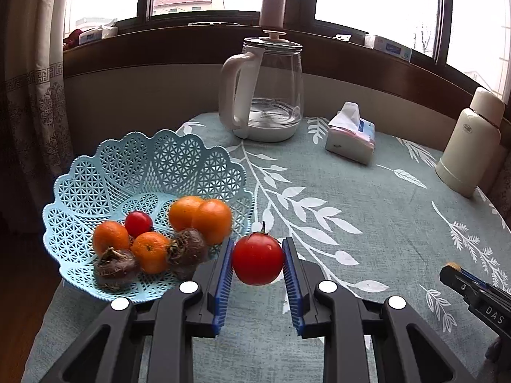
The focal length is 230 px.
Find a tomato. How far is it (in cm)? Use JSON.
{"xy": [257, 256], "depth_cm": 10.6}
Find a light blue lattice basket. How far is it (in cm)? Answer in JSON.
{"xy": [139, 172], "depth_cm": 27.0}
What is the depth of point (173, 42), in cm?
52.5
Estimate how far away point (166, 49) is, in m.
0.537
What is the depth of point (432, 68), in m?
0.563
